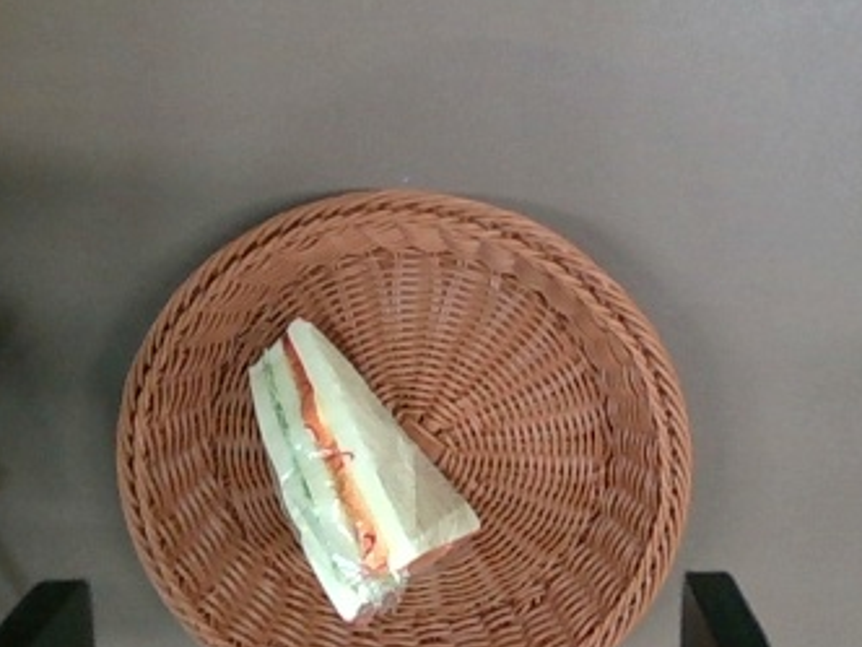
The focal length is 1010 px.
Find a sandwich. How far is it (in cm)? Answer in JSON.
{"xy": [369, 505], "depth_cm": 45.9}
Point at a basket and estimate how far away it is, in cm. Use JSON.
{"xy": [520, 367], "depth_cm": 54.3}
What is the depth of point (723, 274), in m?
0.55
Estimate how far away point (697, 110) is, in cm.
53.2
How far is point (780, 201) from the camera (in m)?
0.54
